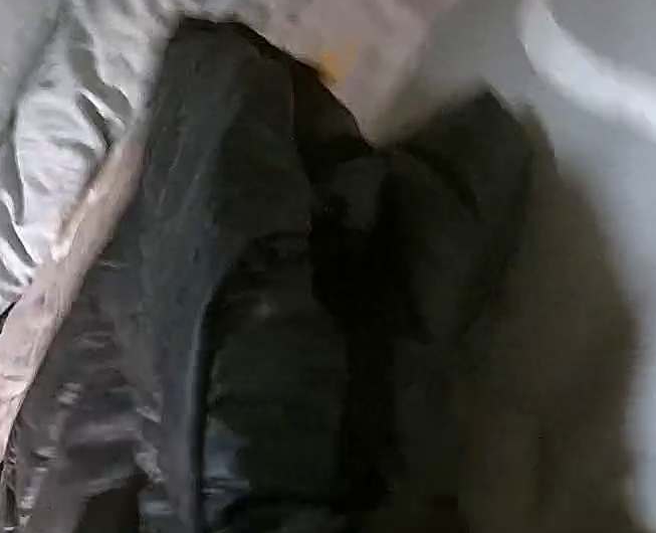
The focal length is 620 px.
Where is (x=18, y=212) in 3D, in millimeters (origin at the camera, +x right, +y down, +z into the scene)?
(-317, -58, 582)

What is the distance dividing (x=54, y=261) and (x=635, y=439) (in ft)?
1.903

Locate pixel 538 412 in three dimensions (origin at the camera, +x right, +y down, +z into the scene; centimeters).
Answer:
(4.7, 3.2, 12.9)

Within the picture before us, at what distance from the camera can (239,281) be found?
0.335 ft

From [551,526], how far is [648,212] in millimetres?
72

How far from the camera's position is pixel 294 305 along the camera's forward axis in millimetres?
103

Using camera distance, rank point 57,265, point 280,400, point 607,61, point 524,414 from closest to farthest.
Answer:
1. point 280,400
2. point 524,414
3. point 607,61
4. point 57,265

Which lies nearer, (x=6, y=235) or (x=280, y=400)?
(x=280, y=400)

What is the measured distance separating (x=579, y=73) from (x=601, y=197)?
4.5 centimetres

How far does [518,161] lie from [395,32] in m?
0.135

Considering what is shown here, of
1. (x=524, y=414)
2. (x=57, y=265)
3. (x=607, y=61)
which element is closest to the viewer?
(x=524, y=414)

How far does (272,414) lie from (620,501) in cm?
7.0

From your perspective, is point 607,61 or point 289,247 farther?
point 607,61

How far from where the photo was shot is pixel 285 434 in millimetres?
92

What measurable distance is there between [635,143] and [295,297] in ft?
0.315

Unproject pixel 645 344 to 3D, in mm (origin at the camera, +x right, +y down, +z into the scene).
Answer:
(66, 15, 116)

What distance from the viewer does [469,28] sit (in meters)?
0.221

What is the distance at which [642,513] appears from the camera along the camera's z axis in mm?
99

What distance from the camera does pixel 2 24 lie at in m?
0.509

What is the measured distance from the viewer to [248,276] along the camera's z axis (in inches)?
4.05

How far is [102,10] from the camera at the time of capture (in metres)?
0.497

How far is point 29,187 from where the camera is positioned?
1.867ft
